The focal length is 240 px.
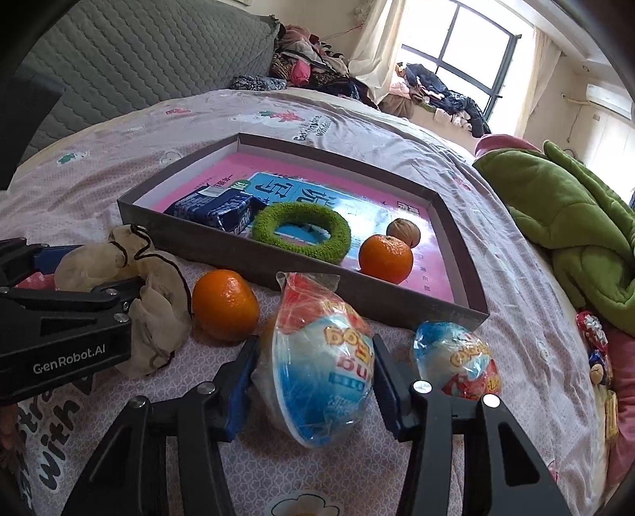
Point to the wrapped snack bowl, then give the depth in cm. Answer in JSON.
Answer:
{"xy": [318, 365], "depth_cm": 7.8}

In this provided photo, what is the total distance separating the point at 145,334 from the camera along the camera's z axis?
0.288ft

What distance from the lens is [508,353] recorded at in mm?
161

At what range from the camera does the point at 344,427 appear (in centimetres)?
7.7

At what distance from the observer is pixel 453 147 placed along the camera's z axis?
1.073m

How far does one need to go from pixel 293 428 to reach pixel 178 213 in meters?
0.156

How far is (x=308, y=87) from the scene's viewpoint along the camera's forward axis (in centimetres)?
137.1

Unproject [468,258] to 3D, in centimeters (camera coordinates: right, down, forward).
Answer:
(14.1, -1.8, 19.2)

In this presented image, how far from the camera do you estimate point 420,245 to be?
234mm

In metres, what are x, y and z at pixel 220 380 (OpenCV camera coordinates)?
(-0.035, 0.038, 0.079)

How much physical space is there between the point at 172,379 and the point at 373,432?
0.103 meters

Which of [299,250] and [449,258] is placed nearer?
[299,250]

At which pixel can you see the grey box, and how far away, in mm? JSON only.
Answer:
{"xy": [357, 286], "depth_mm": 143}

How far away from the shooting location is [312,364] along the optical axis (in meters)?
0.079

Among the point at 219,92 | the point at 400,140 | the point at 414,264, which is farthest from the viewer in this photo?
the point at 219,92

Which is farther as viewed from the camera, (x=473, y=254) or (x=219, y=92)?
(x=219, y=92)

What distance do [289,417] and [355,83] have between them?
2.345 m

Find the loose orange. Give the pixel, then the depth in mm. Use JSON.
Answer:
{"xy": [224, 306], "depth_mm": 111}

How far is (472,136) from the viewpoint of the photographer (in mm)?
1978

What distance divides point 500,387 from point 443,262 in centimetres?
15.5
